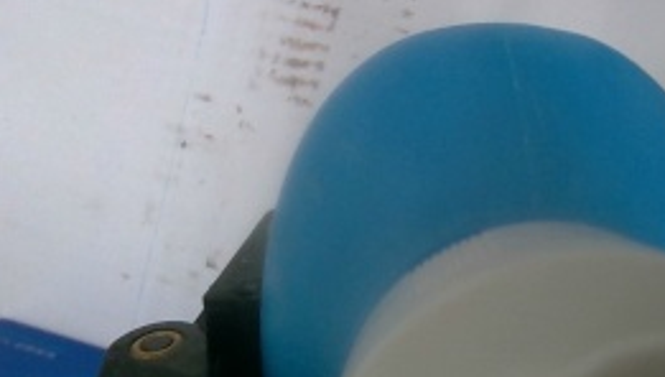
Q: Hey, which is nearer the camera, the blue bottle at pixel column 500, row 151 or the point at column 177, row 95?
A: blue bottle at pixel column 500, row 151
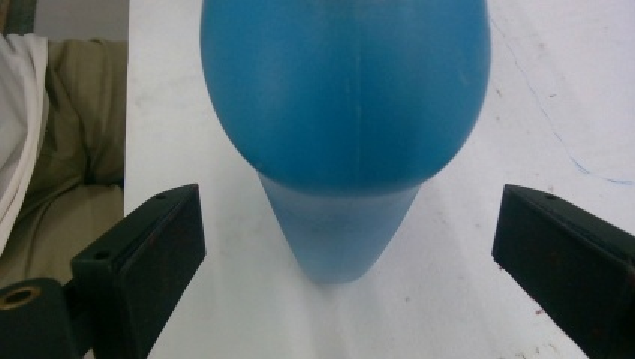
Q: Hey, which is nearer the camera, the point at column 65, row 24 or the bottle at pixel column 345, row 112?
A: bottle at pixel column 345, row 112
